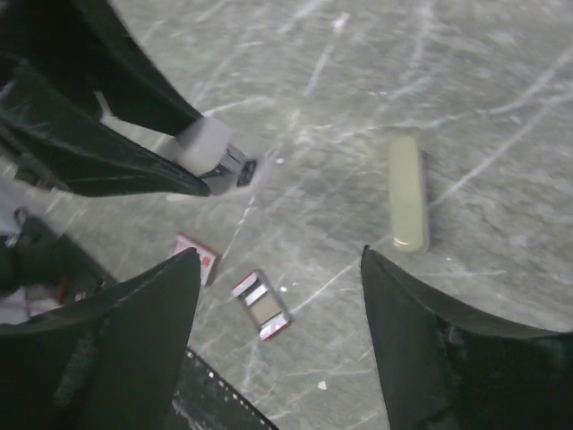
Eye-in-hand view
Q1. Please compare the surface at (366, 82) and the surface at (413, 384) and say which is nearer to the camera.
A1. The surface at (413, 384).

Q2. Tell me how far it is between the surface at (314, 163) and the surface at (339, 257). Report lengths in centimetres.
A2. 10.4 cm.

Q3. Quick one: the surface at (140, 43) or the surface at (314, 163), which is farther out from the camera?
A3. The surface at (140, 43).

